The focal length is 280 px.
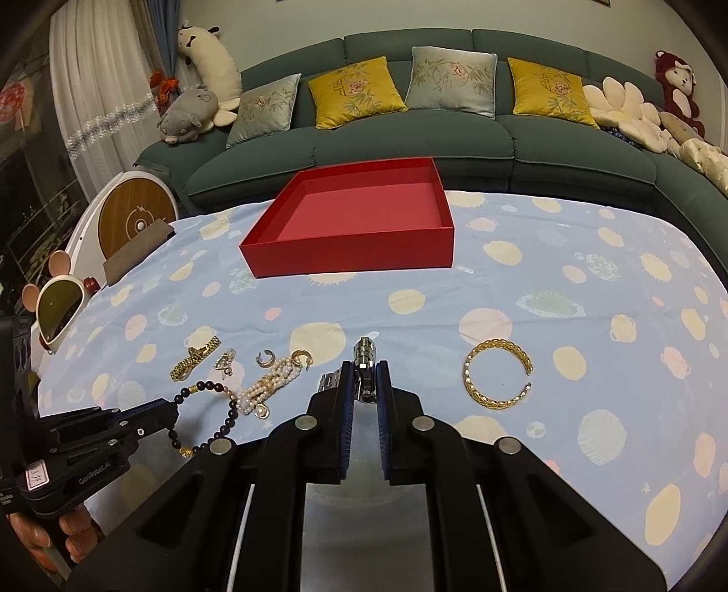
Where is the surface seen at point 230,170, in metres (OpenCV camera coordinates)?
(-0.574, -0.538, 1.019)

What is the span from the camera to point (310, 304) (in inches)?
11.24

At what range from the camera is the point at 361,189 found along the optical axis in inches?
18.61

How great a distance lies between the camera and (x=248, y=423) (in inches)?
7.74

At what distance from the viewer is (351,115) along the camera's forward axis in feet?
3.485

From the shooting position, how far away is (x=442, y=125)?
0.835 metres

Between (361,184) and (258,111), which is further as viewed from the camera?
(258,111)

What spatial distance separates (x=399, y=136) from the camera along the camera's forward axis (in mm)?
839

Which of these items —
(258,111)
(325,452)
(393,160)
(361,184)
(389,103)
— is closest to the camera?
(325,452)

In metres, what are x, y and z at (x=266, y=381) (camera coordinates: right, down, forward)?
(-0.080, 0.071, 0.213)

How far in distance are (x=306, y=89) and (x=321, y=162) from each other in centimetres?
68.4

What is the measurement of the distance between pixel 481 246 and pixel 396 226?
116 millimetres

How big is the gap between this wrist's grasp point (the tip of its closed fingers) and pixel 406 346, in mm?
106

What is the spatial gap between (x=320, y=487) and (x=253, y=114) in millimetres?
1569

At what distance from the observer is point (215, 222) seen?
0.465m

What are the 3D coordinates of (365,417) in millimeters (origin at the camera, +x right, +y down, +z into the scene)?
(1, 89, 191)

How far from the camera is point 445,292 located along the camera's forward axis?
0.265 m

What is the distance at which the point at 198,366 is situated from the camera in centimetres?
24.7

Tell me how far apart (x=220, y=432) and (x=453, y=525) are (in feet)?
0.696

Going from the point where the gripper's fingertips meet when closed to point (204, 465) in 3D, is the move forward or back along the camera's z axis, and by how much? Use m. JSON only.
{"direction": "back", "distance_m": 0.075}

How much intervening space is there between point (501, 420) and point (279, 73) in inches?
73.45

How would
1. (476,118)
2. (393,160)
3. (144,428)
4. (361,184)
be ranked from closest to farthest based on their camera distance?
(144,428) → (393,160) → (361,184) → (476,118)

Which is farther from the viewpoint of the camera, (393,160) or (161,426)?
(393,160)

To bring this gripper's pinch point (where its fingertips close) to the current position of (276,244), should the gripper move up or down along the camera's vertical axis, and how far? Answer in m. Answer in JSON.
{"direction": "up", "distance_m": 0.092}

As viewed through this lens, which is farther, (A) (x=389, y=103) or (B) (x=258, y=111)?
(B) (x=258, y=111)

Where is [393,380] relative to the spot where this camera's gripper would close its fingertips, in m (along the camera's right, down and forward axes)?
(0.021, 0.029, 0.080)

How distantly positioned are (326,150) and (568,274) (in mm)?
904
